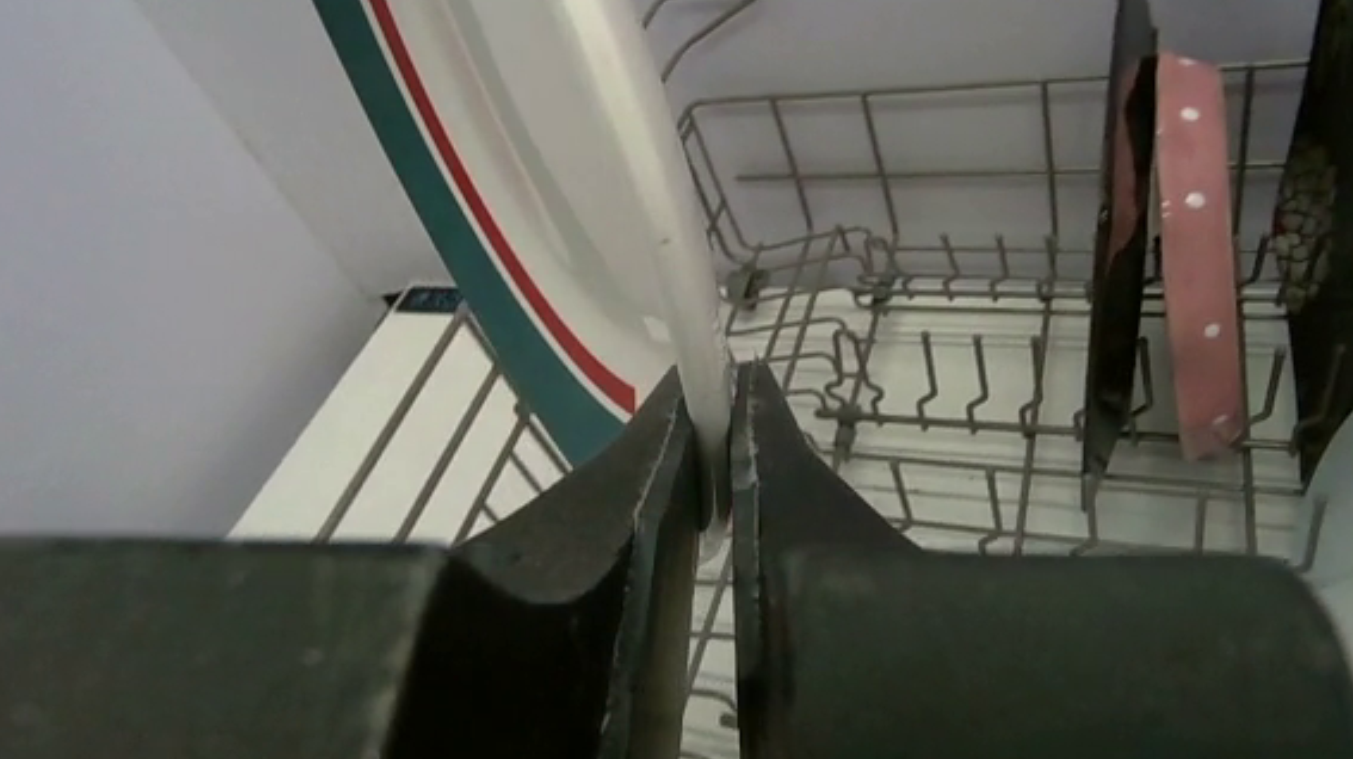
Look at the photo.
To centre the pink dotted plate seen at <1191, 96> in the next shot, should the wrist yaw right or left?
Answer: Right
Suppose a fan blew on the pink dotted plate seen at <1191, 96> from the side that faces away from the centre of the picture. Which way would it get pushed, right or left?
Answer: Left
